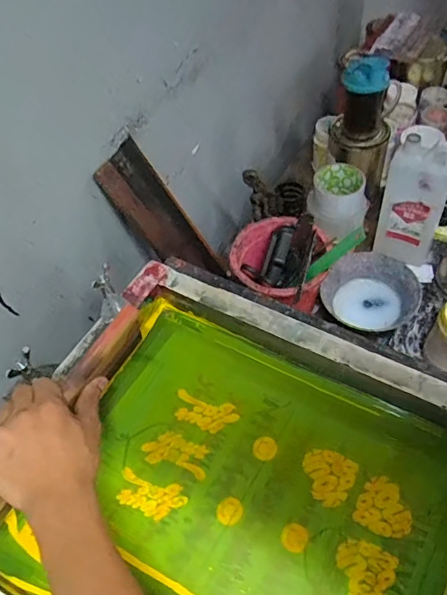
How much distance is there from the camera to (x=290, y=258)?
2.379ft

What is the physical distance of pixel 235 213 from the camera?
3.636 feet

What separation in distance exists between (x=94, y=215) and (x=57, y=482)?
0.418m

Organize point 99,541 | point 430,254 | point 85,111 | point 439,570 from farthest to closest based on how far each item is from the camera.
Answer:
point 430,254 > point 85,111 > point 439,570 > point 99,541

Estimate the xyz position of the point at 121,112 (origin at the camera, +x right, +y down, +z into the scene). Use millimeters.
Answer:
(-136, -248, 687)

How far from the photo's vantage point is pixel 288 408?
51.9 centimetres

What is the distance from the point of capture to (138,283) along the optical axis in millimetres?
598

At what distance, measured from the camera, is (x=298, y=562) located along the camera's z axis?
16.46 inches

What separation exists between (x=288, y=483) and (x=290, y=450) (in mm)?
36

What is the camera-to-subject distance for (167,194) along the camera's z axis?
2.448 feet

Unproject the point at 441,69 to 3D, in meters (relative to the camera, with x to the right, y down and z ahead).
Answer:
(0.459, -0.473, 0.993)

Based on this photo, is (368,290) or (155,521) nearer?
(155,521)

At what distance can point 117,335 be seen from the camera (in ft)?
1.613

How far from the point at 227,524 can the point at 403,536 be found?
17.8 centimetres

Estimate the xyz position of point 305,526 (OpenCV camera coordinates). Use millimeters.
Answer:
(82, 232, 436)

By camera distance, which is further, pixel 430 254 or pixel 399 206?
pixel 430 254

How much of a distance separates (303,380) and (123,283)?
1.137 ft

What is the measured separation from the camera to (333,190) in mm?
824

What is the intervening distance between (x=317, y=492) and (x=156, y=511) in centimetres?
16.9

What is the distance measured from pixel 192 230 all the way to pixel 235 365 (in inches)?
11.32

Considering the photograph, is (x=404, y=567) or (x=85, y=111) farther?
(x=85, y=111)

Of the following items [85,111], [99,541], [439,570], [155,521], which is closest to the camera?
[99,541]

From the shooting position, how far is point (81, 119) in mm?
663
